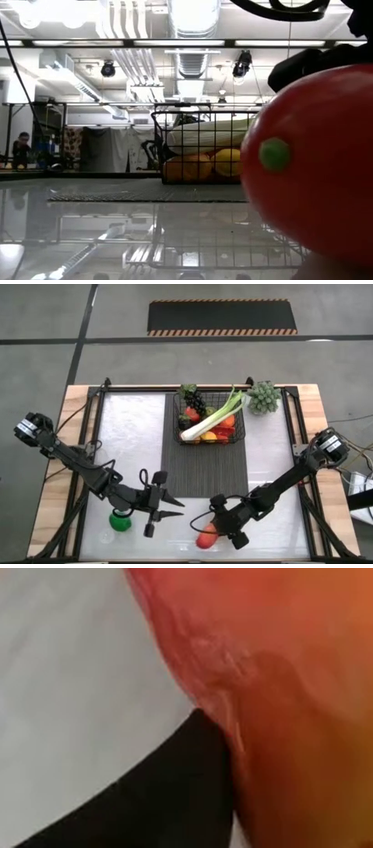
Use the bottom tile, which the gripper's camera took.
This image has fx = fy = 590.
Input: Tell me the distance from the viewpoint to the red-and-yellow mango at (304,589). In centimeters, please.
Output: Around 8.3 cm.
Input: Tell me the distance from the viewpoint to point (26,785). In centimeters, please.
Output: Around 15.0 cm.
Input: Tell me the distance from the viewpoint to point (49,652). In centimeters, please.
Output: Around 15.5 cm.
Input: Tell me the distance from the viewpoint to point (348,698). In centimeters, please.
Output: Around 8.2 cm.
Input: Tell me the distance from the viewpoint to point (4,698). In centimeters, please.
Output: Around 15.5 cm.
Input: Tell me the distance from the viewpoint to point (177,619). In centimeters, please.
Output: Around 9.6 cm.
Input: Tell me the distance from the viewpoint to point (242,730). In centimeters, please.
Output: It's about 9.3 cm away.
